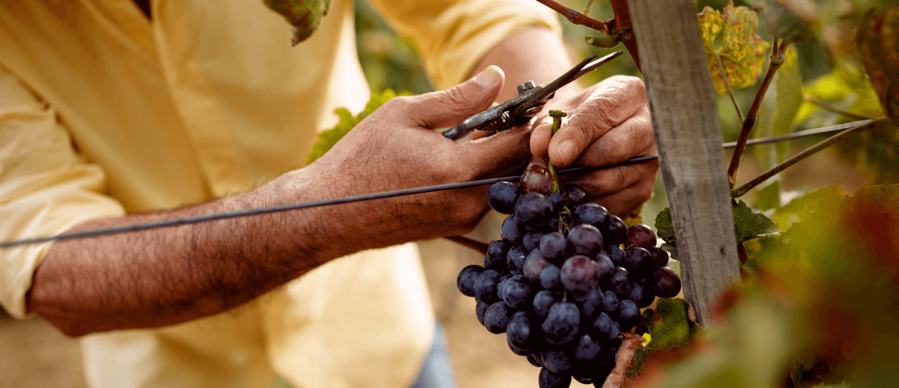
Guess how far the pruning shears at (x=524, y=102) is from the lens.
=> 383 millimeters
